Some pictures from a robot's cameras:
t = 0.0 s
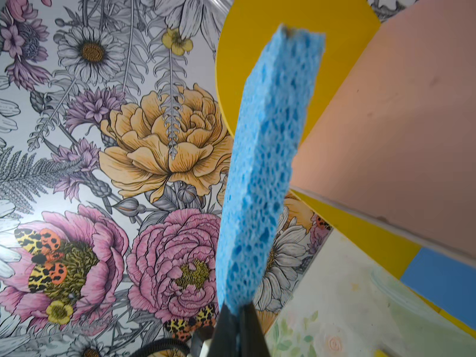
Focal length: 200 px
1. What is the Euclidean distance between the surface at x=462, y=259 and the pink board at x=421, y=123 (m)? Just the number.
0.078
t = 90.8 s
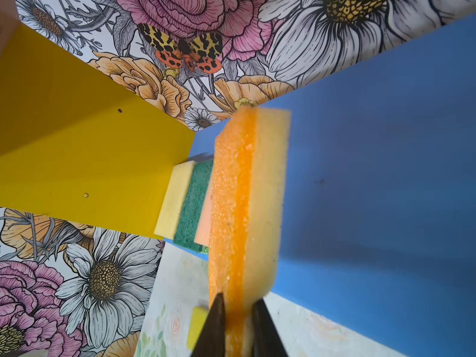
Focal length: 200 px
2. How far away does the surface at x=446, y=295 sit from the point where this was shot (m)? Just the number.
0.098
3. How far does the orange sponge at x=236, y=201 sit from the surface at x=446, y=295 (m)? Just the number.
0.119
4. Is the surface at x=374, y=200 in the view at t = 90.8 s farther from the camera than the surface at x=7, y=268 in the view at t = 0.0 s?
no
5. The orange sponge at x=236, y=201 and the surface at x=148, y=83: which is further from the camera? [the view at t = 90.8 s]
surface at x=148, y=83
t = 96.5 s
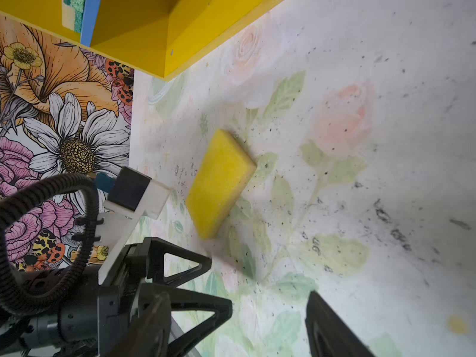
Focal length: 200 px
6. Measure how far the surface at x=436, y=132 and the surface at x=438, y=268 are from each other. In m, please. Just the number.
0.069
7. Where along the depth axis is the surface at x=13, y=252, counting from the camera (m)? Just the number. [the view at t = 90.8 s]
0.458
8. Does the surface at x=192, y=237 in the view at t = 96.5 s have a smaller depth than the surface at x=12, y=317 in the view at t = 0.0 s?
yes
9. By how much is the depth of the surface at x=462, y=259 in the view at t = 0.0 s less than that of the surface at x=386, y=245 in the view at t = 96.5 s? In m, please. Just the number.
0.050
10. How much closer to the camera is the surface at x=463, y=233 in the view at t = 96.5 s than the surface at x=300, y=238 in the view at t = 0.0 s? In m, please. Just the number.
0.568
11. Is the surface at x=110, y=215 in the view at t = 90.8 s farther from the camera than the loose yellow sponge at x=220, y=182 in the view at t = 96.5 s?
yes
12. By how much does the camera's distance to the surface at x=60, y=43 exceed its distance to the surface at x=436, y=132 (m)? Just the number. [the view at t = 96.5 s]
0.462
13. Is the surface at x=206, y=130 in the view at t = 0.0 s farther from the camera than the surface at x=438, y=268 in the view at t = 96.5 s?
yes
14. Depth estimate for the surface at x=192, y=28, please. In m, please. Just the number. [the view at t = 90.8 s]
0.350
